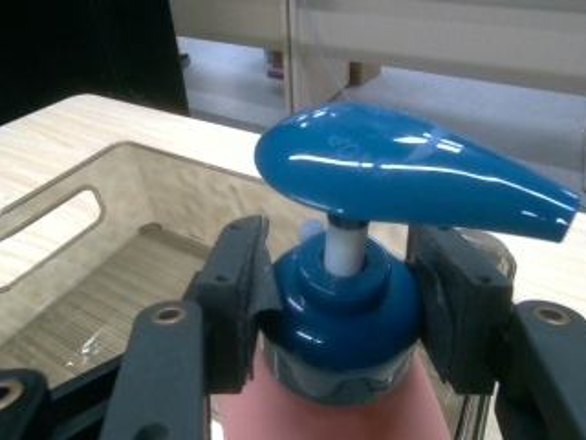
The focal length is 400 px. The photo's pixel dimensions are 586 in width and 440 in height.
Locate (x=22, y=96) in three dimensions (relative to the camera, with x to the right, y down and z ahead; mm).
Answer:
(-716, -328, 1057)

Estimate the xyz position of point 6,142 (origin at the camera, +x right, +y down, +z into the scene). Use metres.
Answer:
(-0.323, -0.088, 0.449)

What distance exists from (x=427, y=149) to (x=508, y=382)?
0.143ft

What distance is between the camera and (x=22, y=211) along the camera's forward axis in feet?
0.759

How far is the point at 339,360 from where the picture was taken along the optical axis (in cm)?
7.3

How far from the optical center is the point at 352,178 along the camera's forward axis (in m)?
0.062

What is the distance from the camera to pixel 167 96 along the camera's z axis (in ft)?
4.186

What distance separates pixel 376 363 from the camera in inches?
2.92

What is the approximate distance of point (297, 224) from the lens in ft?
0.827

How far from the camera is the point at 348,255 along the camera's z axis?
72 mm

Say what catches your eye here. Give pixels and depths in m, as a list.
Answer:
- pink pump bottle (341,310): 0.074 m

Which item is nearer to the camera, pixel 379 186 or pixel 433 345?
pixel 379 186

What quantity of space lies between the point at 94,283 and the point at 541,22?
4.389 feet

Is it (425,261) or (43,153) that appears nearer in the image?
(425,261)

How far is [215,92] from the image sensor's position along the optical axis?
208.1 centimetres

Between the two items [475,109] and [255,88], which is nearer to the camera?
[475,109]

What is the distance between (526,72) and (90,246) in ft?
4.414

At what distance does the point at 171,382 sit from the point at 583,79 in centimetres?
147.0
